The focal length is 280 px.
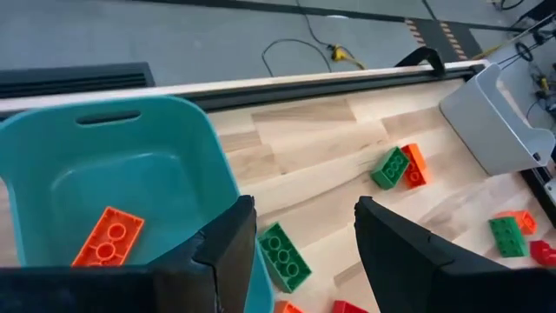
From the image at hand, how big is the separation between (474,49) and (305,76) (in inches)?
128.63

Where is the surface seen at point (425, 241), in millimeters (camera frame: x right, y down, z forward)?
(36, 20, 69)

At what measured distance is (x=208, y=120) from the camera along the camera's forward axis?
238 mm

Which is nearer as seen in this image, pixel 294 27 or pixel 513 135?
pixel 513 135

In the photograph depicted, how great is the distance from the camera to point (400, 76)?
520mm

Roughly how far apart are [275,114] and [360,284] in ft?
0.78

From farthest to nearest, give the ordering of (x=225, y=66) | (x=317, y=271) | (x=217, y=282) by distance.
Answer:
1. (x=225, y=66)
2. (x=317, y=271)
3. (x=217, y=282)

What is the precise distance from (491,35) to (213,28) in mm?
3312

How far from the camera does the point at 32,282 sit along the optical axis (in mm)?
36

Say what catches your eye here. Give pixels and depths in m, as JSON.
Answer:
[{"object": "teal bin", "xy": [103, 182], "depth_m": 0.256}]

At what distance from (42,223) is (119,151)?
3.20 inches

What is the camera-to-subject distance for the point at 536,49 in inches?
134.42

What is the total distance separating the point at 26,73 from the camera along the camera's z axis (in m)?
0.53

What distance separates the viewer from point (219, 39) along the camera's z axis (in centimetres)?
148.4

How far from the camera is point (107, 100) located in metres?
0.22

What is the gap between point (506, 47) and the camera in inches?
125.05

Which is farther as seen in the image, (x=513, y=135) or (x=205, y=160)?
(x=513, y=135)

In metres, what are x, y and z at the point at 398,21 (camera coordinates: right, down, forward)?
(1.010, -1.182, 2.391)
